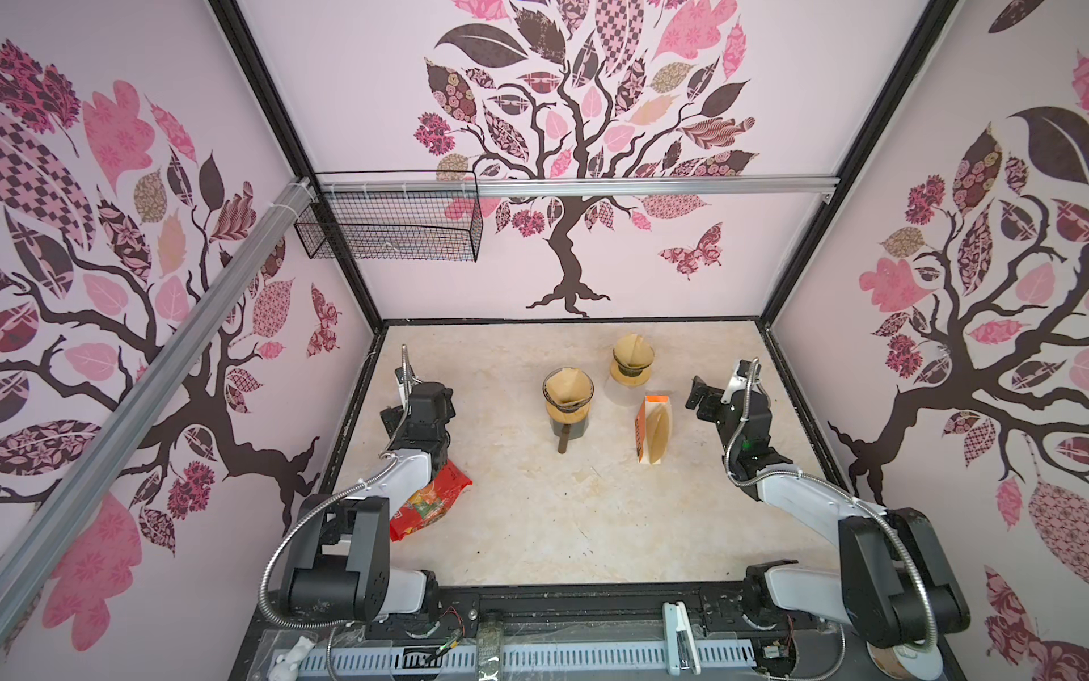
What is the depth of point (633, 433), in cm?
100.0
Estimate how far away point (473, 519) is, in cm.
87.6
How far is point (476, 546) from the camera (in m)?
0.835
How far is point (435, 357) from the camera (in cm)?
115.1
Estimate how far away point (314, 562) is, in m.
0.446
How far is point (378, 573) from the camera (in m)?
0.459
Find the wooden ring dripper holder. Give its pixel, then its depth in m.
(568, 418), 0.895 m
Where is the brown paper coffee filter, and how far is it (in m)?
(568, 385), 0.907 m
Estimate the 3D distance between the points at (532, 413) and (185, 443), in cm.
65.1
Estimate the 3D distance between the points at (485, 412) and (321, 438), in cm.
38.8
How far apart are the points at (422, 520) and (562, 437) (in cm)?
33.1
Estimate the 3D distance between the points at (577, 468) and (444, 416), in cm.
35.3
